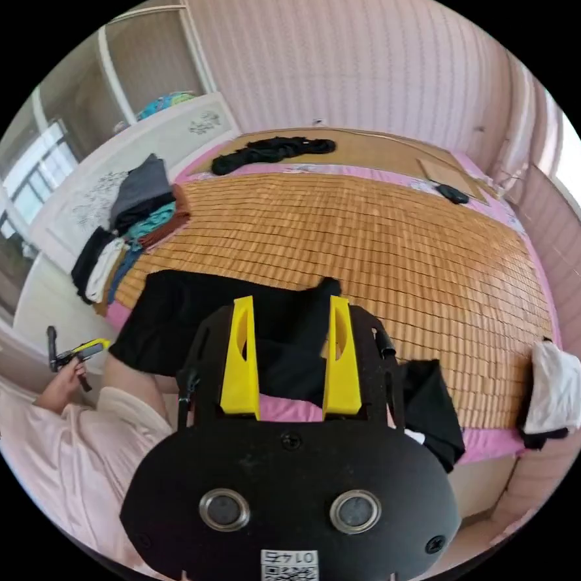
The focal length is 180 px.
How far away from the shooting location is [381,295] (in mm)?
390

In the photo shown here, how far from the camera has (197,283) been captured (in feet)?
1.53

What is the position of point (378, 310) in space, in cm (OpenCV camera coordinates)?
(19.4, 4.3, 37.2)

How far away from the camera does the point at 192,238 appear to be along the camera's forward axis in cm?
60.7

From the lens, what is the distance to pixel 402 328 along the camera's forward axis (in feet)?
1.13

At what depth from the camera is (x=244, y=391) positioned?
6.2 cm

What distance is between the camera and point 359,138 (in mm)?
970

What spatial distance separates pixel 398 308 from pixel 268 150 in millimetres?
1032

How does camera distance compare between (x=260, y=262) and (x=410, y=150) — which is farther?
(x=410, y=150)

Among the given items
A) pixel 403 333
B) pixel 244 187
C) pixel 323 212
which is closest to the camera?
pixel 403 333

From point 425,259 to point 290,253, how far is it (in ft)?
1.25

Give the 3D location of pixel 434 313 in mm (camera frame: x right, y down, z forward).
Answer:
(334, 50, 344)

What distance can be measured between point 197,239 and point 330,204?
487mm

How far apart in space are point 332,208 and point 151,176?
0.70 m

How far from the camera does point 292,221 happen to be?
0.56 m

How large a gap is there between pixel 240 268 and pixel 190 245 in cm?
26.1

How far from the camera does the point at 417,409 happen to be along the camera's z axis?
243mm

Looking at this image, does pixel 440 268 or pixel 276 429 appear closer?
pixel 276 429

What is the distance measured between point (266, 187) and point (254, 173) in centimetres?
19.7

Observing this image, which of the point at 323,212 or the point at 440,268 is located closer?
the point at 440,268

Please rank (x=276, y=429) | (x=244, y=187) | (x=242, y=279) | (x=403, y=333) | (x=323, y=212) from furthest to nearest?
(x=244, y=187) > (x=323, y=212) > (x=242, y=279) > (x=403, y=333) > (x=276, y=429)

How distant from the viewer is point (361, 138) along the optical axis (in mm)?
960

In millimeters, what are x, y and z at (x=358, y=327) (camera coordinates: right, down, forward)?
(35, 19, 89)
